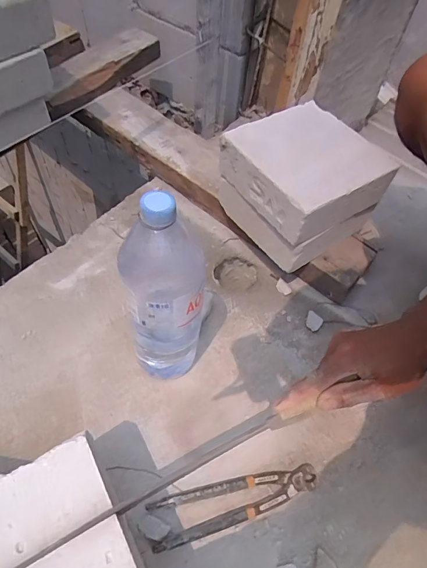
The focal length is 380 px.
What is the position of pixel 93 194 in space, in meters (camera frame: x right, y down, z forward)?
(-0.612, -0.460, 1.952)

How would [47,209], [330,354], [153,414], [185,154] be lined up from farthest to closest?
1. [47,209]
2. [185,154]
3. [153,414]
4. [330,354]

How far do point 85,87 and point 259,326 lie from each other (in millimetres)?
675

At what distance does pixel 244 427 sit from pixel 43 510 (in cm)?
28.3

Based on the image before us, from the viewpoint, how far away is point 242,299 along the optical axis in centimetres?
67.1

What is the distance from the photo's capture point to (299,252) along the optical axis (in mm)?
595

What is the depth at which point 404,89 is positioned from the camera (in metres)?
0.544

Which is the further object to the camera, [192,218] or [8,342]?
[192,218]

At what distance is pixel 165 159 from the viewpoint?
77.9cm

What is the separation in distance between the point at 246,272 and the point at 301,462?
364mm

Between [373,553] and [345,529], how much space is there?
1.54 inches

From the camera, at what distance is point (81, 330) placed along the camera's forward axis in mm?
619

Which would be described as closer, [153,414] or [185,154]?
[153,414]

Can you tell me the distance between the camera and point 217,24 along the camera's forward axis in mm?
750

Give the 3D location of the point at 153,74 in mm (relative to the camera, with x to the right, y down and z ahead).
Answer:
(-165, -581, 1054)

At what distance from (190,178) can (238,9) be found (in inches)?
14.37

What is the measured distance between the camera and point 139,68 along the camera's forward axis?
955 millimetres

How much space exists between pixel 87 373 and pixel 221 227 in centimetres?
36.9

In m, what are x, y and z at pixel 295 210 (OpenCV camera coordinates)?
(0.113, -0.101, 0.523)

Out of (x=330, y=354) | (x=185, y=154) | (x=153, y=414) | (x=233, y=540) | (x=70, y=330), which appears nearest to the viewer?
(x=330, y=354)

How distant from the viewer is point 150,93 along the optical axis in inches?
46.36

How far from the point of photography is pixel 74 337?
0.611 meters

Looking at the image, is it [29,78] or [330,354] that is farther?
[29,78]
